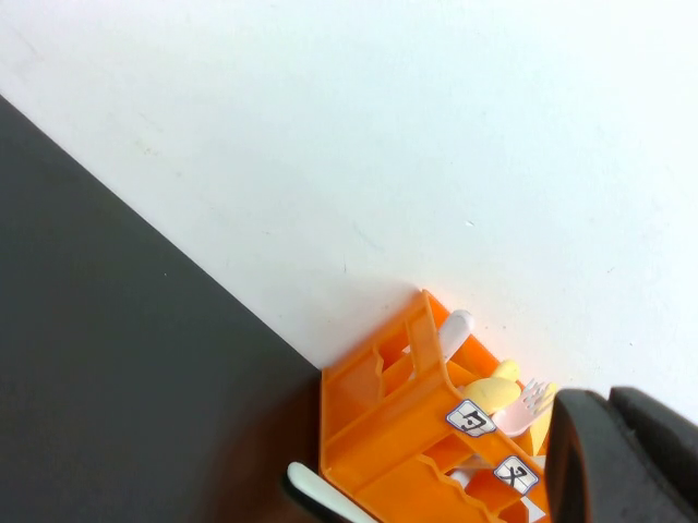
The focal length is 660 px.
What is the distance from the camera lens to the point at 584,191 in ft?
1.756

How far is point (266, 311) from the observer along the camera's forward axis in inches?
22.95

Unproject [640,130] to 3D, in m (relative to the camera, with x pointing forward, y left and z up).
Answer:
(0.513, -0.228, 0.109)

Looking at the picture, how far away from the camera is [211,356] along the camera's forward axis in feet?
1.599

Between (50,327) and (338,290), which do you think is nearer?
(50,327)

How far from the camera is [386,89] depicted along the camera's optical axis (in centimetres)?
49.9

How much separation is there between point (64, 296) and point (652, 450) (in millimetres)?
382

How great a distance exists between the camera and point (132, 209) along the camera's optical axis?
538 millimetres

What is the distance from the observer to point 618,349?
0.609m

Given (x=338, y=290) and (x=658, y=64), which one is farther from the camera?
(x=338, y=290)

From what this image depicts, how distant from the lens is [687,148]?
522mm

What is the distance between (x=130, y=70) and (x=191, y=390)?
243 mm

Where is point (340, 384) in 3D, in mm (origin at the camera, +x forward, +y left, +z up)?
(565, 4, -98)

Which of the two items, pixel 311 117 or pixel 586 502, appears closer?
pixel 586 502

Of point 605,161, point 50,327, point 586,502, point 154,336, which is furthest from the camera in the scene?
point 605,161

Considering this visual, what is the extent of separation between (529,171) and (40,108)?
1.254ft

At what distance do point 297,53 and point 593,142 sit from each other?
239 millimetres

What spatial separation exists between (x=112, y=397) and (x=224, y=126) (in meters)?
0.230

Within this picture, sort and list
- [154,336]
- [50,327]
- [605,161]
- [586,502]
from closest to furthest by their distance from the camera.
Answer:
[586,502] → [50,327] → [154,336] → [605,161]

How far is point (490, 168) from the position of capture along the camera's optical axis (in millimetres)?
526

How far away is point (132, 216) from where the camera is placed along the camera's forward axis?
0.532m

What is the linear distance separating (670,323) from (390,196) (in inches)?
11.19

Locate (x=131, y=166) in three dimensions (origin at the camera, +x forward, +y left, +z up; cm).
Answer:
(52.6, 17.0, 8.3)
